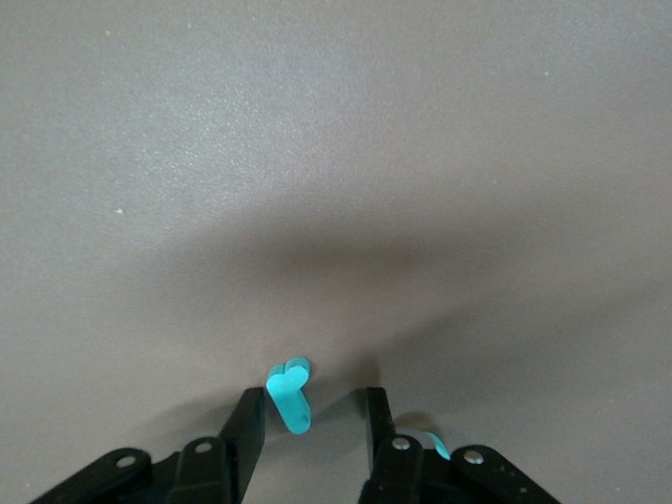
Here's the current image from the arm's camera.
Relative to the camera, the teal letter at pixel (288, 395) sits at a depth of 5.9in.
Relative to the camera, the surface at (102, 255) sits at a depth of 5.6in.
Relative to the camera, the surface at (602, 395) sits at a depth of 6.5in.
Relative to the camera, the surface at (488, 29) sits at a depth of 5.5in.
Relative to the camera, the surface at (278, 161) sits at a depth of 5.6in.
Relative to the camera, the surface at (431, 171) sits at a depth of 5.8in.
